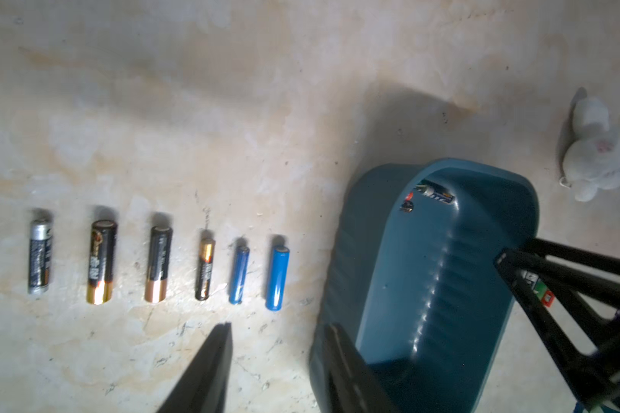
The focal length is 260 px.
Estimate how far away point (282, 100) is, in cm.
18.9
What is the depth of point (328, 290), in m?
0.221
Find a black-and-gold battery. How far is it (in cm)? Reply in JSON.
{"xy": [103, 239], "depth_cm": 15.7}
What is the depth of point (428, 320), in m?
0.283
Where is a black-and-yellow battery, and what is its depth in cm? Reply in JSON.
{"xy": [207, 243], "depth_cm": 18.3}
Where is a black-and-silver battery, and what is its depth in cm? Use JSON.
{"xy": [39, 255], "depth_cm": 15.2}
